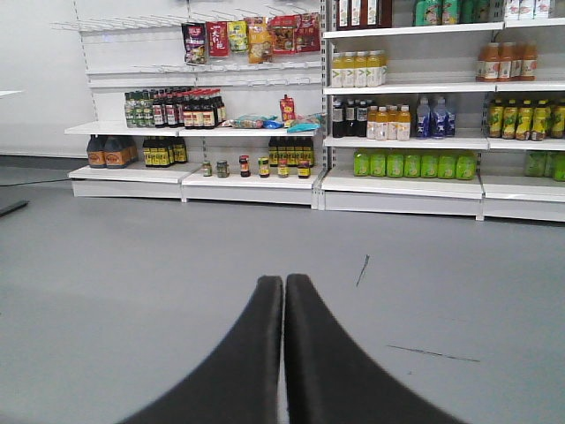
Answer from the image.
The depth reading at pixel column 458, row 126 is 2.5 metres.
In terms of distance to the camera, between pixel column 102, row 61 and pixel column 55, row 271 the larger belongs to pixel column 102, row 61.
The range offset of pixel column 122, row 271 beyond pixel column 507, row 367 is 0.7 metres.
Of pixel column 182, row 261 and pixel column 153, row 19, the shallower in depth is pixel column 182, row 261.
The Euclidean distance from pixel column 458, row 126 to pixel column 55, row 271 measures 2.3 metres.
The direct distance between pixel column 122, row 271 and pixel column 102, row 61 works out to 1.8 metres.
